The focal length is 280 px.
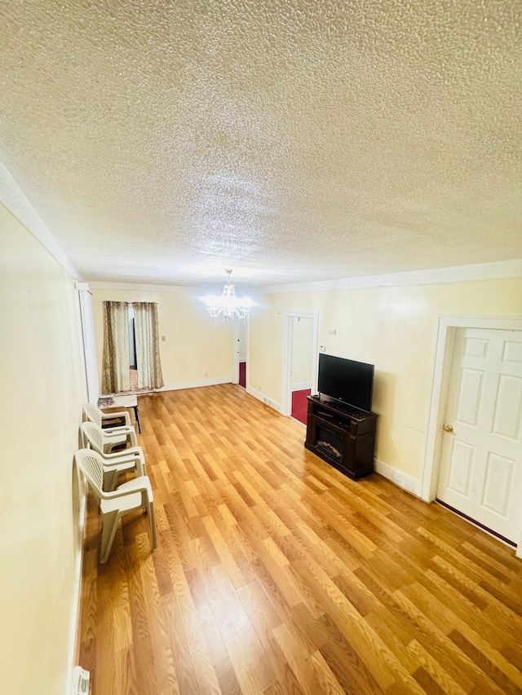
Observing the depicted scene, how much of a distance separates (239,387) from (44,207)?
235 inches

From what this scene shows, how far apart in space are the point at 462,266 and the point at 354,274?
46.5 inches

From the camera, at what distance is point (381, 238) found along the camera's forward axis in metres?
1.74

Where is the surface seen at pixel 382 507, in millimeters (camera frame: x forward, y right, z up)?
(2922, 1269, -1664)

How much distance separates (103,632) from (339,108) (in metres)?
2.84

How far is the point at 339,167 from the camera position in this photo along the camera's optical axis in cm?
91

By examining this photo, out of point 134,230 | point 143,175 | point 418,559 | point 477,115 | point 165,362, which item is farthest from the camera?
point 165,362

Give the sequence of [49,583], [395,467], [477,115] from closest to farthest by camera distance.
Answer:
1. [477,115]
2. [49,583]
3. [395,467]

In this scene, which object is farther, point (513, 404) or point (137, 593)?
point (513, 404)

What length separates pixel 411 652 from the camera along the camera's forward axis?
1688 mm

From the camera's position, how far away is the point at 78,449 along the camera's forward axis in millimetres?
2756

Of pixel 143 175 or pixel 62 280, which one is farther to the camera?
pixel 62 280

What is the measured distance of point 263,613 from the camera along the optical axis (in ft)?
6.23

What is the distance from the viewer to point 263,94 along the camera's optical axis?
607 millimetres

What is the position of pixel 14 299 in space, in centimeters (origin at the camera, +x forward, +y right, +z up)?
(105, -93, 18)

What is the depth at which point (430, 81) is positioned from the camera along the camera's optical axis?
55 cm

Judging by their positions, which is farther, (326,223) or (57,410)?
(57,410)

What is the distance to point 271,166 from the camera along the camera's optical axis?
0.91 meters

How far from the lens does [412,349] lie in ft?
10.2

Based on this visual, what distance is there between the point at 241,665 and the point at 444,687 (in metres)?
1.12

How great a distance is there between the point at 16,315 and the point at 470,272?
3.25m

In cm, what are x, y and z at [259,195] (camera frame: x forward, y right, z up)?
(114, 0, 62)

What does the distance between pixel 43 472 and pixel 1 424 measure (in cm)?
59
